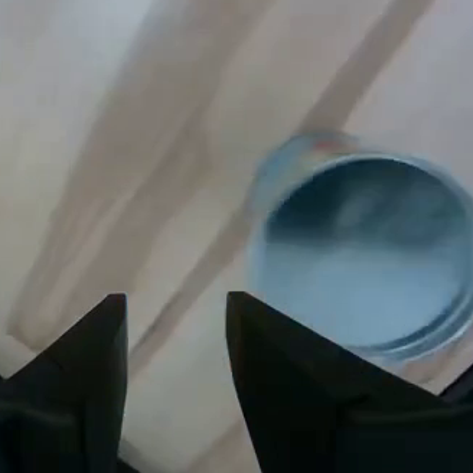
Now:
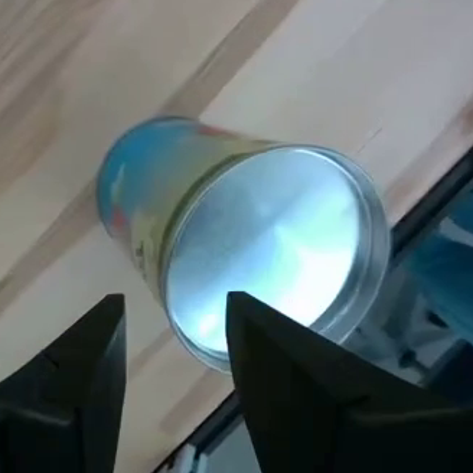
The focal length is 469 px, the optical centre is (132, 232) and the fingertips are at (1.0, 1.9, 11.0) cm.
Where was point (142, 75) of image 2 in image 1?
[270, 111]
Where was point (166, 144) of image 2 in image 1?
[286, 162]
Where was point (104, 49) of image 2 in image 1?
[234, 97]
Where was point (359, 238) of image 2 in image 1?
[461, 240]
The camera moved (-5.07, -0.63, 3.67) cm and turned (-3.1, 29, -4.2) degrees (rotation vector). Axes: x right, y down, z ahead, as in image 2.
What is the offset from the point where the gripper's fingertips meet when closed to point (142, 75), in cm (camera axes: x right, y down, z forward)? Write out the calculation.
Same point in image 1: (270, 111)
Lens distortion: small
Without the rotation = (270, 111) rotated by (3.1, -29, 4.2) degrees = (37, 88)
Shift in x = 37 - 142 = -105 px
Pixels from centre = 37 - 132 = -95 px
Depth = (focal length × move right - pixels from centre × move ahead) / shift = (469 × (-5.07) - (-95) × 3.67) / (-105) = (-2377.83 - (-348.65)) / (-105) = -2029.18 / (-105) = 19.3 cm
Right of the camera = (x - centre x) × depth / focal length = (142 - 132) × 19.3 / 469 = 0.4 cm
Down from the camera = (y - centre y) × depth / focal length = (75 - 232) × 19.3 / 469 = -6.5 cm
From the fingertips = (right, down, depth) - fingertips = (0.4, -6.5, 19.3) - (1.0, 1.9, 11.0) = (-0.6, -8.4, 8.3) cm
Between the fingers? no
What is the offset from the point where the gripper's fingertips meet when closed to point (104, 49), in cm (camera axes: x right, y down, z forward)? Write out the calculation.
Same point in image 1: (234, 97)
Lens distortion: small
Without the rotation = (234, 97) rotated by (3.1, -29, 4.2) degrees = (2, 65)
Shift in x = 2 - 104 = -102 px
Pixels from centre = 2 - 132 = -130 px
Depth = (focal length × move right - pixels from centre × move ahead) / shift = (469 × (-5.07) - (-130) × 3.67) / (-102) = (-2377.83 - (-477.1)) / (-102) = -1900.73 / (-102) = 18.6 cm
Right of the camera = (x - centre x) × depth / focal length = (104 - 132) × 18.6 / 469 = -1.1 cm
Down from the camera = (y - centre y) × depth / focal length = (49 - 232) × 18.6 / 469 = -7.3 cm
From the fingertips = (right, down, depth) - fingertips = (-1.1, -7.3, 18.6) - (1.0, 1.9, 11.0) = (-2.1, -9.2, 7.6) cm
Between the fingers? no
